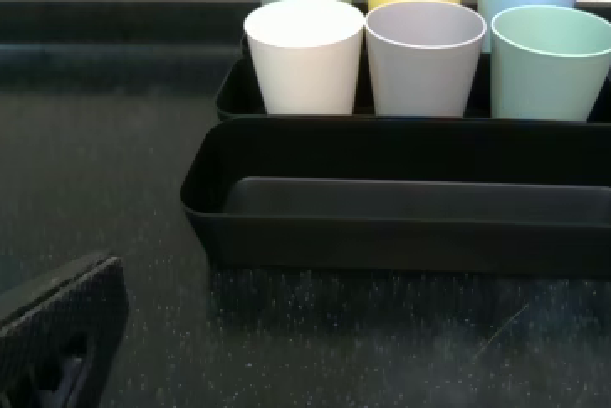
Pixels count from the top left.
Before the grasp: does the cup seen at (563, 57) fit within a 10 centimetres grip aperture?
yep
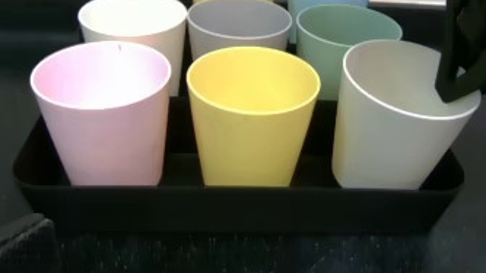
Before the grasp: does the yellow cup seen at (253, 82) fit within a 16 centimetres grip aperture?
yep
